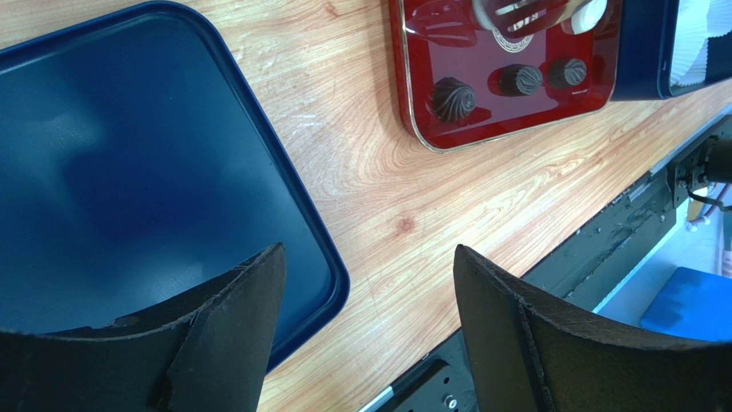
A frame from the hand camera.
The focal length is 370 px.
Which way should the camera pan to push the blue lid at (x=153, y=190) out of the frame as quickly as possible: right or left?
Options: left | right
right
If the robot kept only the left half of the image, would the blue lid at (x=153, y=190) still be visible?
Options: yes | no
yes
